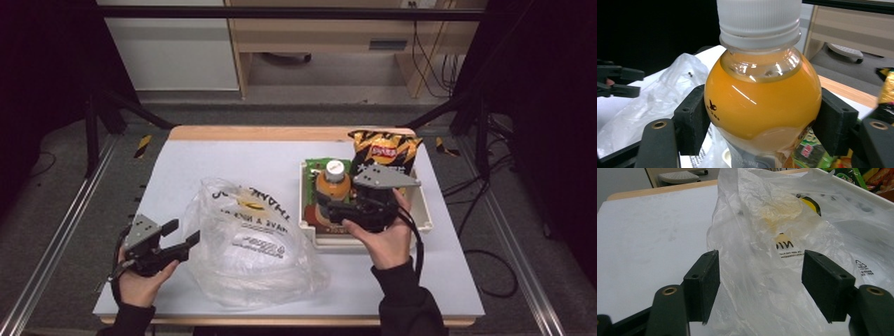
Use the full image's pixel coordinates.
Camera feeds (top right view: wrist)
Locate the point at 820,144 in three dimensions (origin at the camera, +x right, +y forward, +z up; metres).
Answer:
(0.125, 0.252, -0.101)

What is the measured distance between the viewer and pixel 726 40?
0.202 feet

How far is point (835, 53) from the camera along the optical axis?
178.7cm

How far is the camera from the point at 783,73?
0.064m

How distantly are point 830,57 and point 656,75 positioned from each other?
5.809 feet

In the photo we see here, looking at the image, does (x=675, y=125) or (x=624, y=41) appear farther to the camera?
(x=624, y=41)

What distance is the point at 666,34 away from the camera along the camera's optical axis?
123.8cm

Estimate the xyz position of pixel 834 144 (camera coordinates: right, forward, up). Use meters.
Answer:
(0.044, 0.075, -0.030)

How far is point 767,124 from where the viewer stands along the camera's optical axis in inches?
2.44

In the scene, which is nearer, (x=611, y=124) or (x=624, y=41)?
(x=611, y=124)

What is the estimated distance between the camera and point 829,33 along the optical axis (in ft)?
4.253

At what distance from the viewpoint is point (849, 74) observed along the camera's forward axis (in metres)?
1.466

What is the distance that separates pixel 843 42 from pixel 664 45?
1498mm

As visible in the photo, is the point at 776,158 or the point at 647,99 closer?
the point at 776,158

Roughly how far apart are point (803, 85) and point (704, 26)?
1593mm

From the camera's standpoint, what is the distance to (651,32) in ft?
3.767

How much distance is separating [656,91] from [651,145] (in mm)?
340

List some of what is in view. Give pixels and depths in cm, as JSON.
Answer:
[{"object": "bottle", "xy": [762, 101], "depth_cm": 6.2}]
